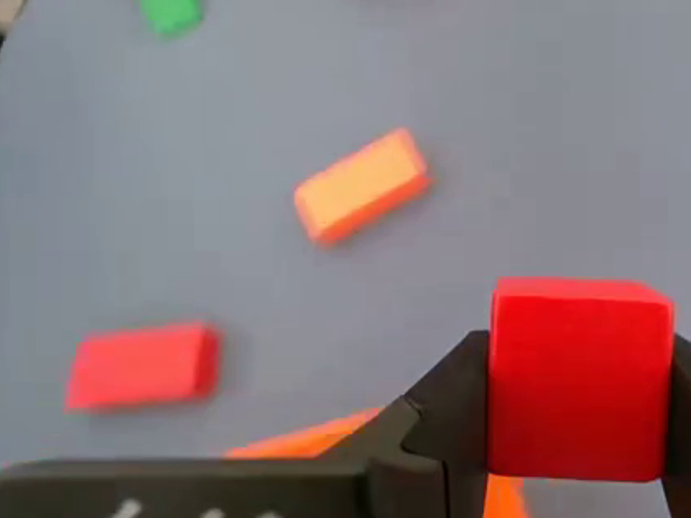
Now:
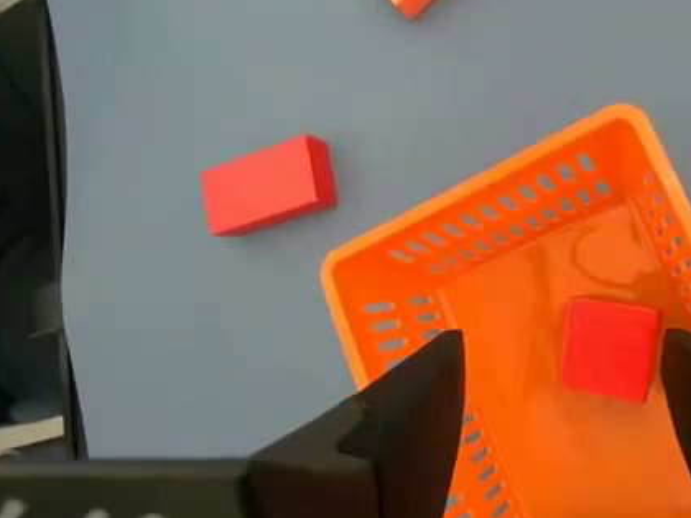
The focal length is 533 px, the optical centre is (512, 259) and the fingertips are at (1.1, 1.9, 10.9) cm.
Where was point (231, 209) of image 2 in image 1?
[99, 385]
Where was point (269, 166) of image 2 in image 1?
[154, 349]
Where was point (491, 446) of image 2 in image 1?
out of view
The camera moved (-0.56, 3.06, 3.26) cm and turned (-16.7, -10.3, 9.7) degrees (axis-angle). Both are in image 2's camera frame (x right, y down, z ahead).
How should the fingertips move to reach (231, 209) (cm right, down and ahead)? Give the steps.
In image 1: (99, 385)
Lens distortion: small
Corrected for the turn = (99, 385) rotated by (16.7, 10.3, -9.7) degrees = (257, 274)
Shift in y = 274 − 209 = 65 px
Pixels from centre = 274 − 259 = 15 px
Depth = (focal length × move down − pixels from centre × move ahead) ÷ shift = (533 × 3.06 − 15 × 3.26) ÷ 65 = (1630.98 − 48.9) ÷ 65 = 1582.08 ÷ 65 = 24.3 cm
Right of the camera ≈ -13.0 cm
Down from the camera ≈ -2.3 cm
Offset = (right, down, depth) − fingertips = (-13.0, -2.3, 24.3) − (1.1, 1.9, 10.9) = (-14.1, -4.2, 13.4) cm
Would closing now pinch that exact spot? no
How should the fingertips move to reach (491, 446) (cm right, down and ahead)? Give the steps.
In image 1: out of view, so can't triangulate
Depth by eye ≈ 20.0 cm
Right of the camera = (x − centre x) × depth ÷ focal length = (491 − 512) × 20.0 ÷ 533 = -0.8 cm
Down from the camera = (y − centre y) × depth ÷ focal length = (446 − 259) × 20.0 ÷ 533 = 7.0 cm
Offset = (right, down, depth) − fingertips = (-0.8, 7.0, 20.0) − (1.1, 1.9, 10.9) = (-1.9, 5.1, 9.1) cm
Would closing now pinch that exact spot? no
